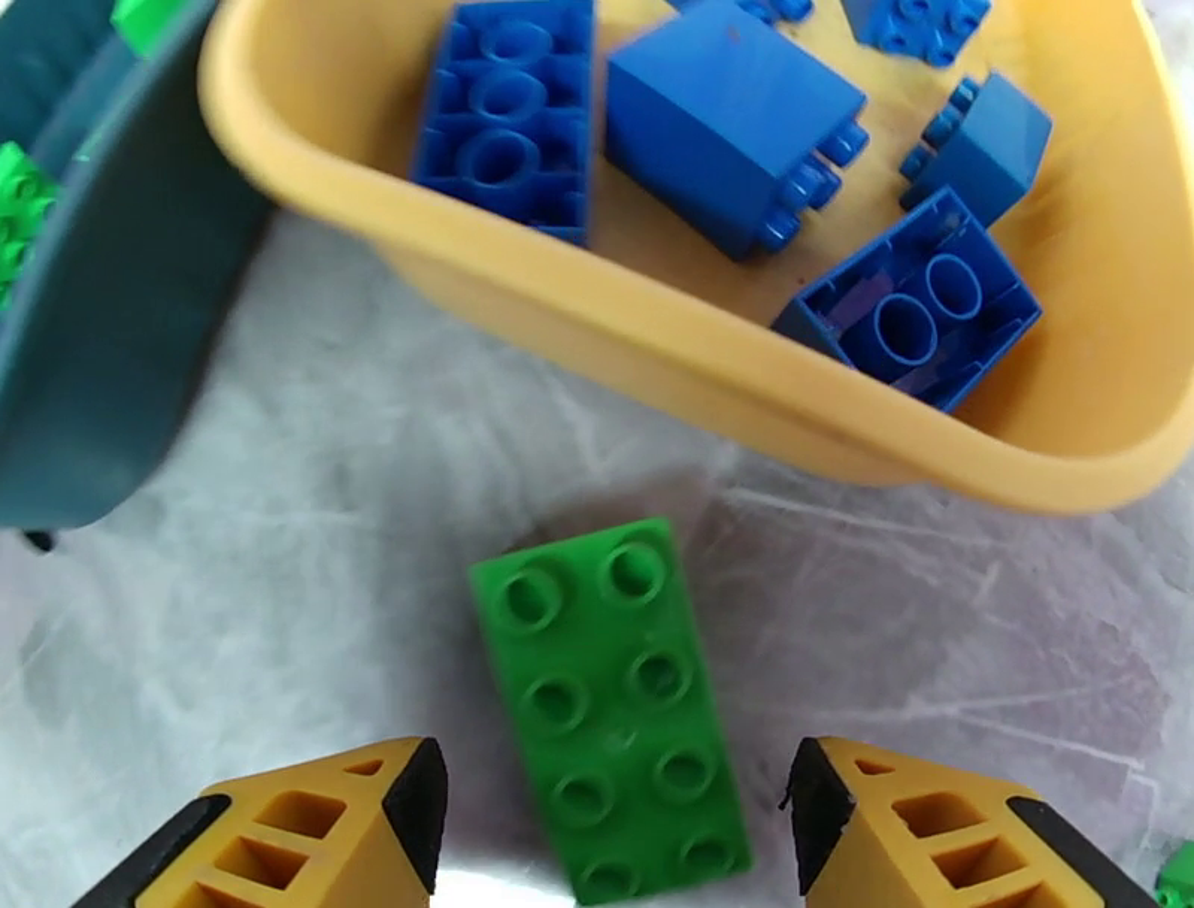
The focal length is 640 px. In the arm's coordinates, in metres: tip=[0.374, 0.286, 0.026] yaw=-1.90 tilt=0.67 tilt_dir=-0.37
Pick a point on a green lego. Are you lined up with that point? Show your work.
Green lego: at (587, 616)
Going straight down, the gripper lands at: (626, 771)
Gap right in the image ~ -0.006 m
Gap up in the image ~ 0.026 m
Image right, in the arm's axes = (cos(yaw), sin(yaw)) = (cos(-1.90), sin(-1.90)) = (-0.323, -0.946)
Image up, in the arm's axes = (-sin(yaw), cos(yaw)) = (0.946, -0.323)
Move = gap right * image right + gap up * image up = -0.006 * (-0.323, -0.946) + 0.026 * (0.946, -0.323) = (0.027, -0.003) m
Goal = tip + move = (0.374, 0.286) + (0.027, -0.003) = (0.401, 0.283) m
Distance to move = sqrt(0.027**2 + (-0.003)**2) = 0.027 m
Lined up (within 0.02 m)? 0.027 >= 0.02, so no
